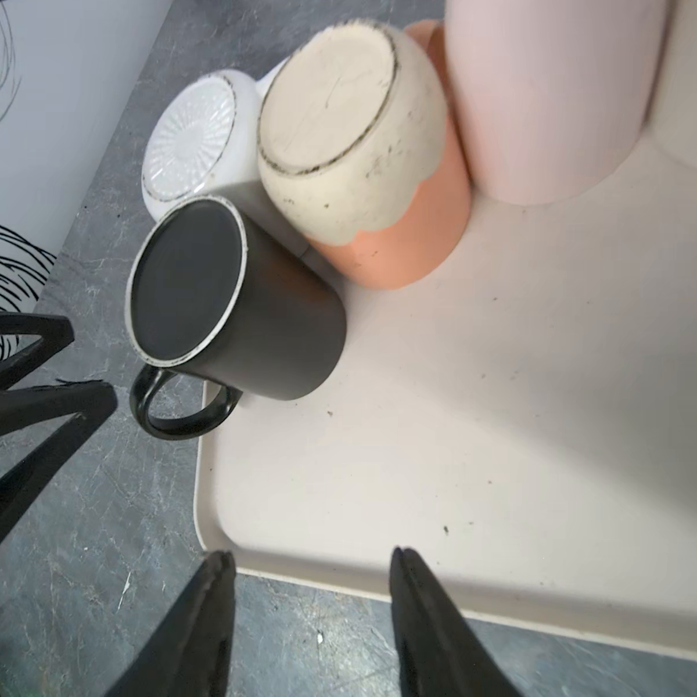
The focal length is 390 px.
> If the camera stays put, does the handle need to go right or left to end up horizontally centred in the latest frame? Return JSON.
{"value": "right"}
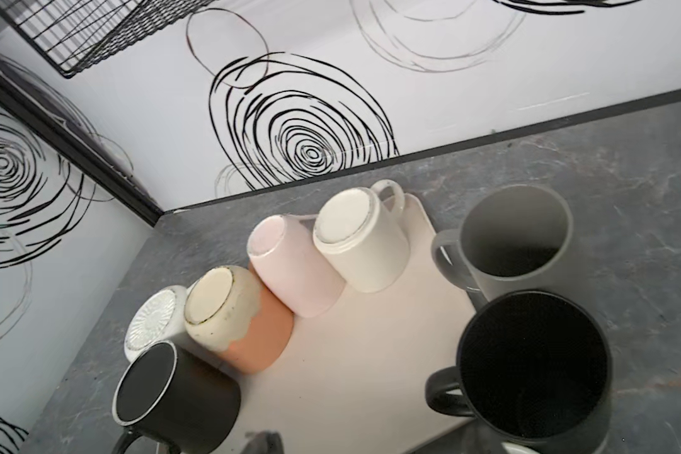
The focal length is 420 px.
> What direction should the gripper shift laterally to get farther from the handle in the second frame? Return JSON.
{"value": "right"}
